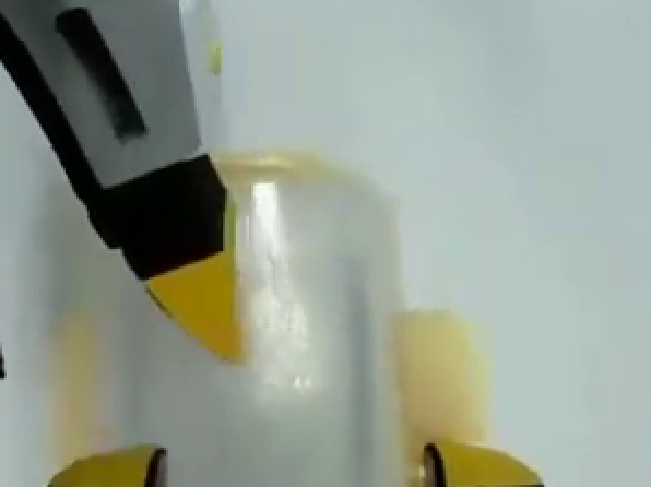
Estimate depth: the yellow latch at (x=442, y=365).
Approximately 217 millimetres
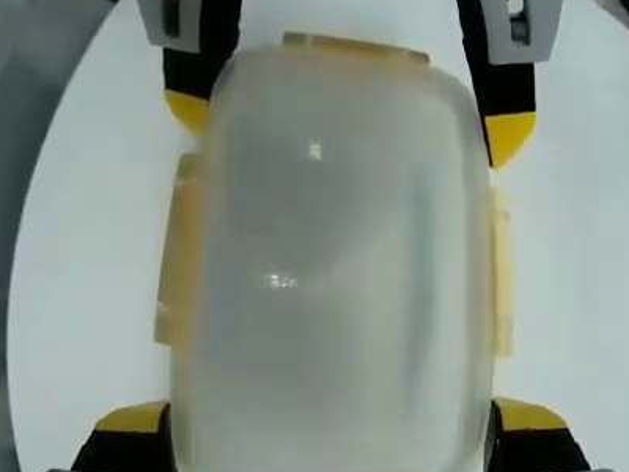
Estimate depth: the spot at pixel (x=95, y=70).
Approximately 192 millimetres
